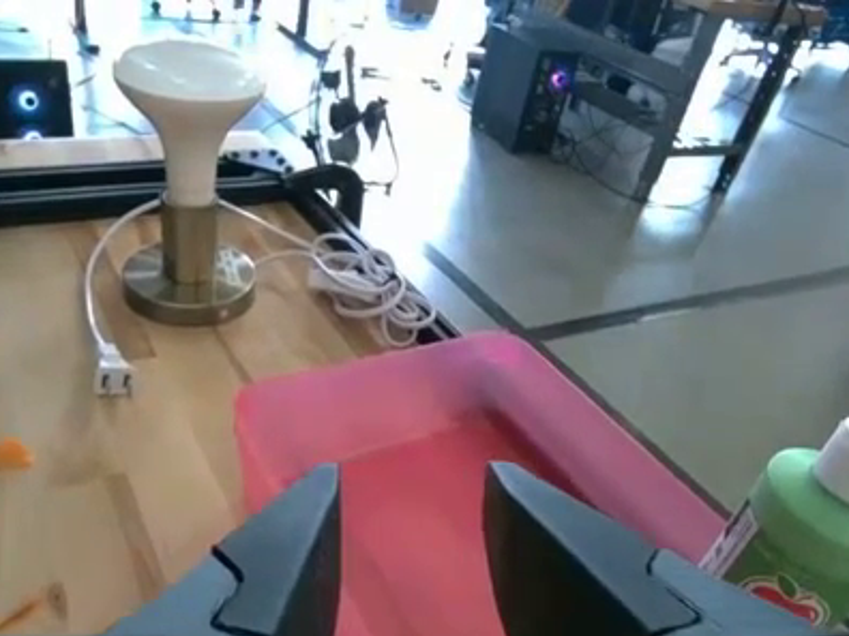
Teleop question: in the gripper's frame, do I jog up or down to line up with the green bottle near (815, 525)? Down
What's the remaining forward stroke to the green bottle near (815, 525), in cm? Around 11 cm
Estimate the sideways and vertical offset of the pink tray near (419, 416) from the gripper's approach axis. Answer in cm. 2 cm right, 12 cm down
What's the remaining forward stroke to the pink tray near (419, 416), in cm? Around 30 cm
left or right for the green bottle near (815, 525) Right
